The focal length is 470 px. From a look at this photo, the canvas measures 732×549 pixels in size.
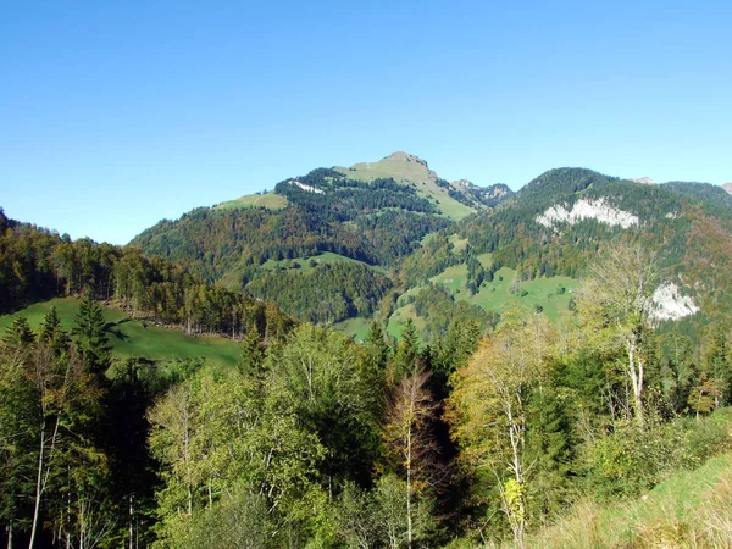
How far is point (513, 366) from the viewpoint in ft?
129

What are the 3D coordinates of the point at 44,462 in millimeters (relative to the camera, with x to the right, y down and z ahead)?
(-25763, 15106, 37375)

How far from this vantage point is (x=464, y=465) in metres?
46.3

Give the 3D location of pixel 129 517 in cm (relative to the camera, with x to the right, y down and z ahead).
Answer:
(-2226, 2295, 4397)

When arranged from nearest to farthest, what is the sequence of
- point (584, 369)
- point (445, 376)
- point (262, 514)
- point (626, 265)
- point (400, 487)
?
point (262, 514) → point (626, 265) → point (400, 487) → point (584, 369) → point (445, 376)

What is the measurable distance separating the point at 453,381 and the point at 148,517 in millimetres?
36200

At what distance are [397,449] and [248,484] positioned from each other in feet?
57.9

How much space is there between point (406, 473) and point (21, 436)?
31.9m

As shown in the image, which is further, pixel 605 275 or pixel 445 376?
pixel 445 376

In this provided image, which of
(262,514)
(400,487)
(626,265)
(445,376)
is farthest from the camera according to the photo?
(445,376)

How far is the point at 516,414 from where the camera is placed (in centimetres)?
4209

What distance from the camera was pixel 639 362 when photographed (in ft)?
100

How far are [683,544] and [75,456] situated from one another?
4796 cm

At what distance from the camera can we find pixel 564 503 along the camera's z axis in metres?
35.7

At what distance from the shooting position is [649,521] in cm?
771

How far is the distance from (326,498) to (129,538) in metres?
23.5

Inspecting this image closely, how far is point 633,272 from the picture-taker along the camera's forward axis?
3083 cm

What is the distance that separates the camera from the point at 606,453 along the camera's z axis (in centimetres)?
2697

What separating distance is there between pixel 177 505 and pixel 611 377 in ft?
138

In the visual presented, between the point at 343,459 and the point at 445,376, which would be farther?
the point at 445,376

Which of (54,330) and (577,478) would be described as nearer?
(577,478)

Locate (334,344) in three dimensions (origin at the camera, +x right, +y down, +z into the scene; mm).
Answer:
(-3823, 8621, 57312)

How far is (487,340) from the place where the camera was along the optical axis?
51031 mm
